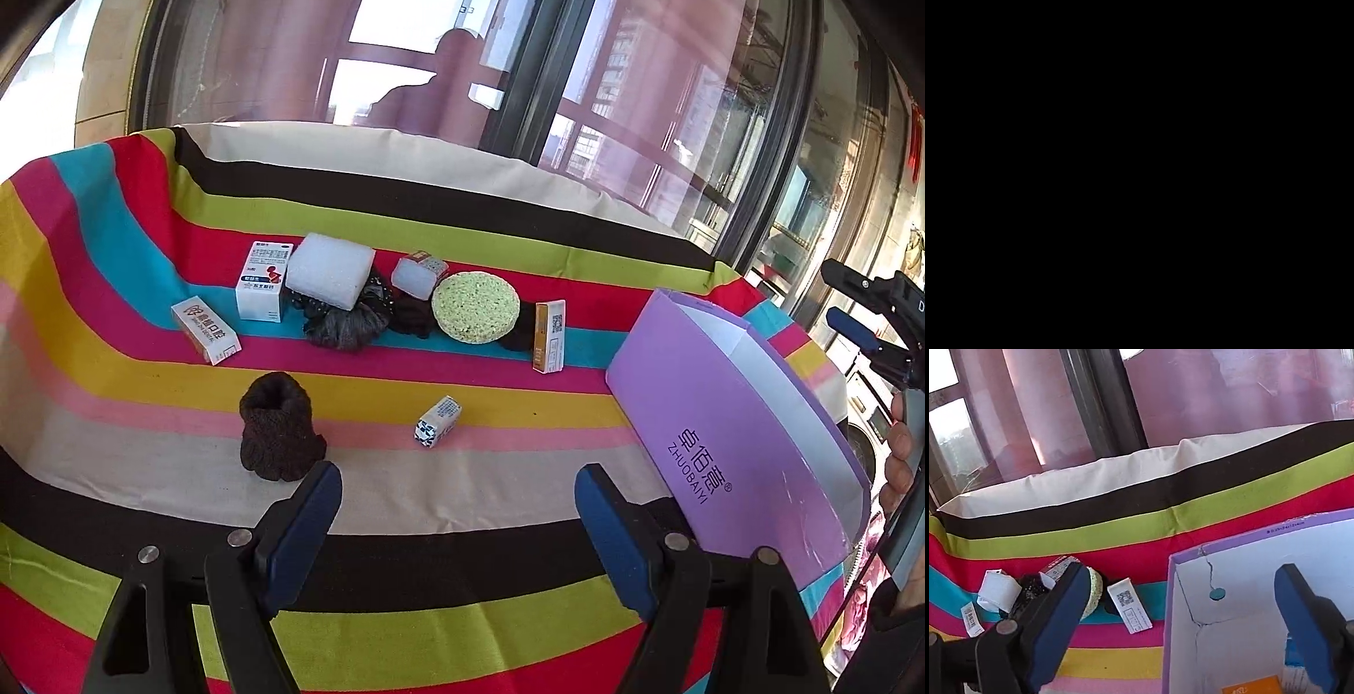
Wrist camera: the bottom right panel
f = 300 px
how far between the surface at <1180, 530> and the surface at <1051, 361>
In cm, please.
36.2 cm

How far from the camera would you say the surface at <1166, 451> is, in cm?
37.5 cm

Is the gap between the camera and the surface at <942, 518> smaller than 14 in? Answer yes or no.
no

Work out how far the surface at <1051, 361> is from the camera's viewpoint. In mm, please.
459 mm

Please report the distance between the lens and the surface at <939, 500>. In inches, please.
24.1 in

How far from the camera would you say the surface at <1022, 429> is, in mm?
566 mm

